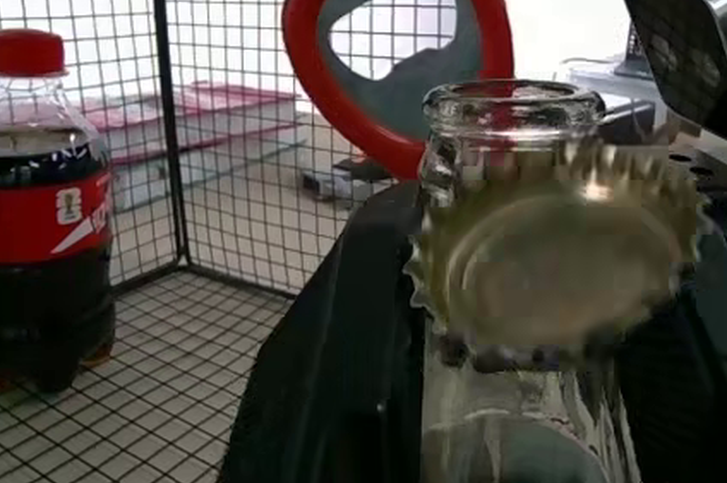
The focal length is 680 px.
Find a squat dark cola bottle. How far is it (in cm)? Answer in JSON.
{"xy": [28, 161], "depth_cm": 26.9}
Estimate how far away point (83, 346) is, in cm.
30.3
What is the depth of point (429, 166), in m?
0.072
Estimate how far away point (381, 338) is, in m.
0.063
